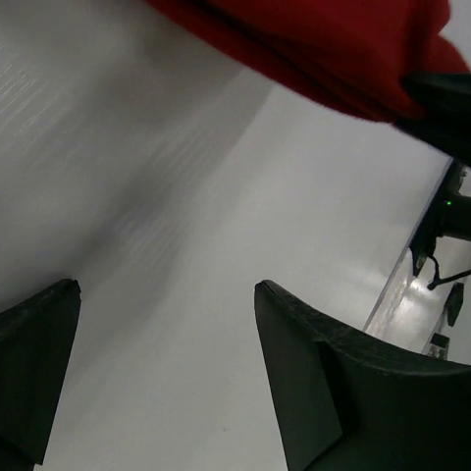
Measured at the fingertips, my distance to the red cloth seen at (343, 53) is 0.096 metres.
